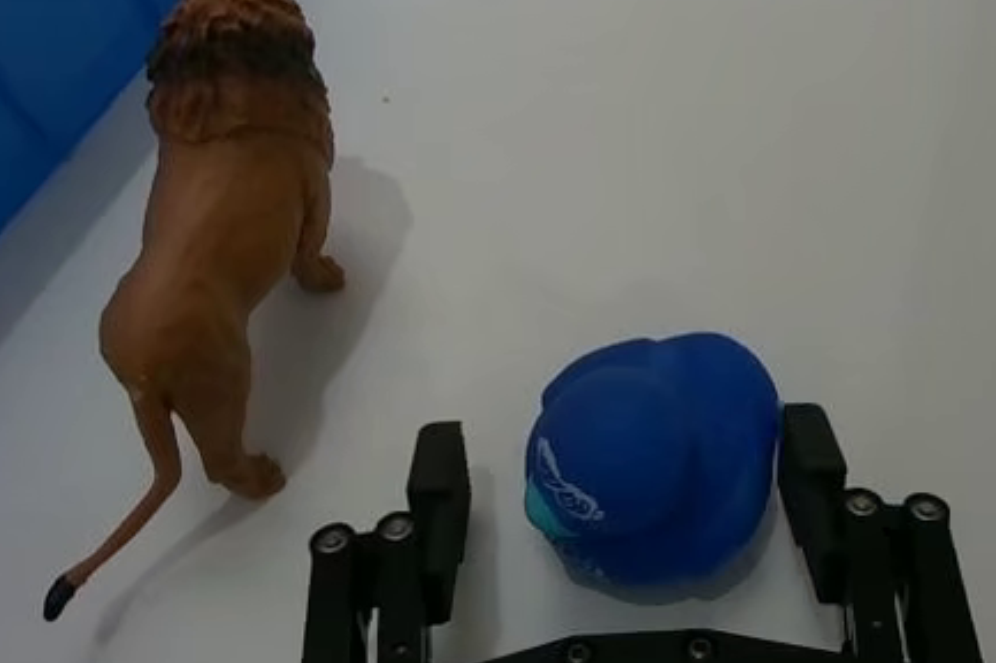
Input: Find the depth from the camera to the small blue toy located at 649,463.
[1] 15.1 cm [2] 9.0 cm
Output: [1] 15.1 cm
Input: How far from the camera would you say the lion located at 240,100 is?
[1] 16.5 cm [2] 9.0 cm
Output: [1] 16.5 cm
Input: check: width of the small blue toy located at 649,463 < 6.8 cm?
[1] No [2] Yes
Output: [2] Yes
